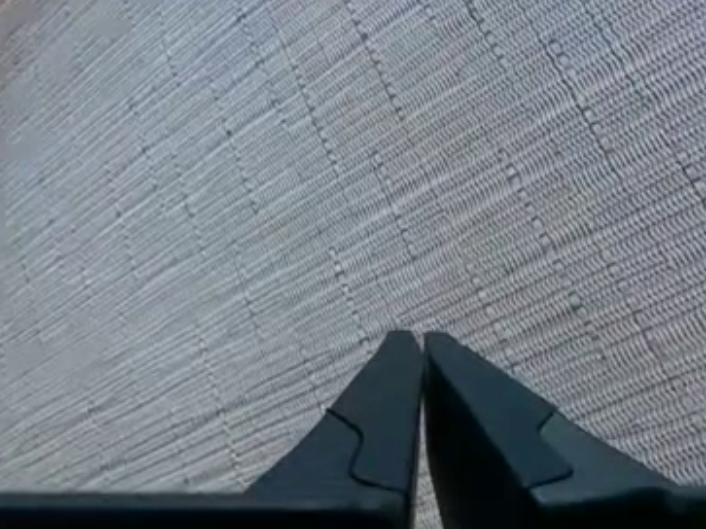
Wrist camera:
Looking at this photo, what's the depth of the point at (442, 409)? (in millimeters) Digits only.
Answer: 86
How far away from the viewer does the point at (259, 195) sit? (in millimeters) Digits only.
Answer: 204
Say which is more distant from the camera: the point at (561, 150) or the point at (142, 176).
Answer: point at (142, 176)
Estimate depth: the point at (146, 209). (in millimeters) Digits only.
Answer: 229
